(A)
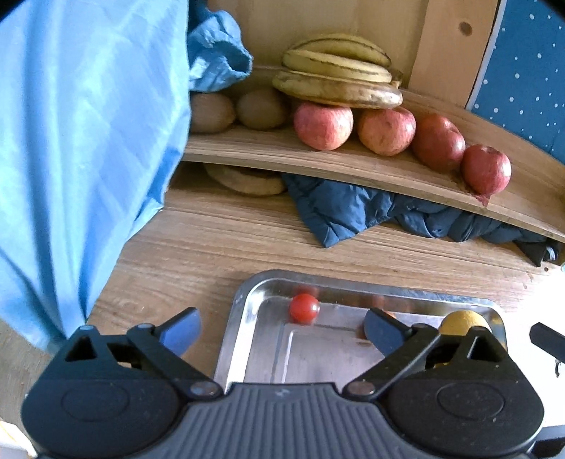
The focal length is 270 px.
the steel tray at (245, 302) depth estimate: 8.7 inches
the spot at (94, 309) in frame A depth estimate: 8.4 inches
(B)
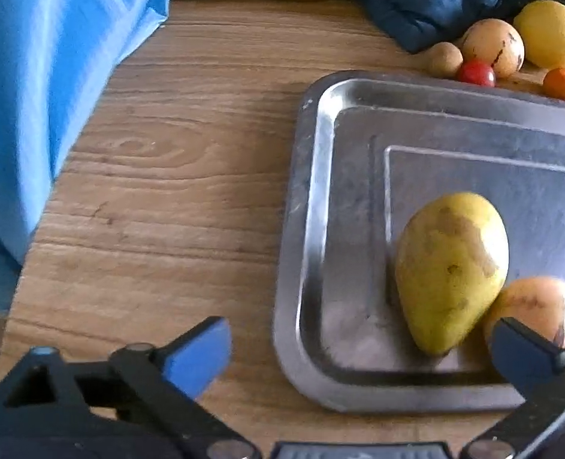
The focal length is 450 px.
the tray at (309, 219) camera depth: 8.6 inches
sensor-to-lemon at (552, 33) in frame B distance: 10.4 inches
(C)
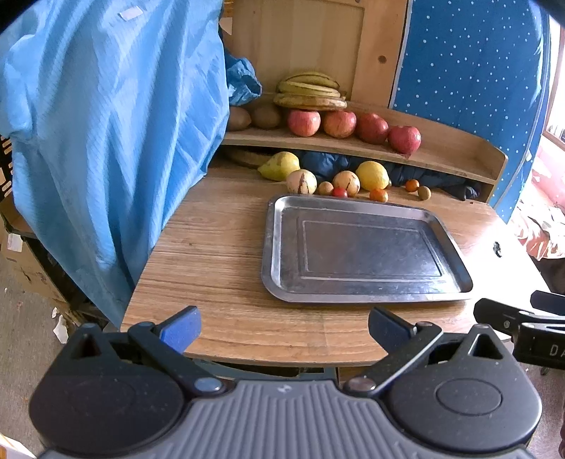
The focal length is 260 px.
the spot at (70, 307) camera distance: 23.4 inches
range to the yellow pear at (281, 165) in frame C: 17.2 inches
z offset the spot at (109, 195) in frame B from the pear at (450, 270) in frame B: 3.0 inches
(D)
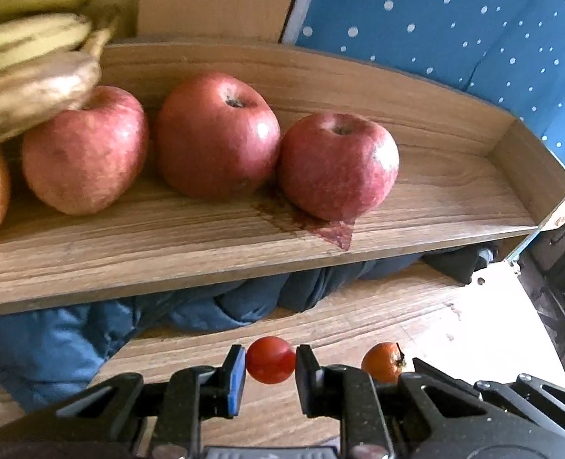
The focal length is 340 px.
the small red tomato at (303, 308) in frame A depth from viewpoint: 8.6 inches
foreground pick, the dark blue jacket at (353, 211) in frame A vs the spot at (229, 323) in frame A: the spot at (229, 323) in frame A
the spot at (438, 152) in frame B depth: 10.1 inches
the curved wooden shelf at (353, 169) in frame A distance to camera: 10.6 inches
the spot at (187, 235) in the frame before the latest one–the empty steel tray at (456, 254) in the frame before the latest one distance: 15.9 inches
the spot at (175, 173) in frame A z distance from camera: 13.4 inches
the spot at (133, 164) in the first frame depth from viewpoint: 8.7 inches
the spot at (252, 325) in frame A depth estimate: 8.7 inches
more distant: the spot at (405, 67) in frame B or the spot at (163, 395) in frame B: the spot at (405, 67) in frame B
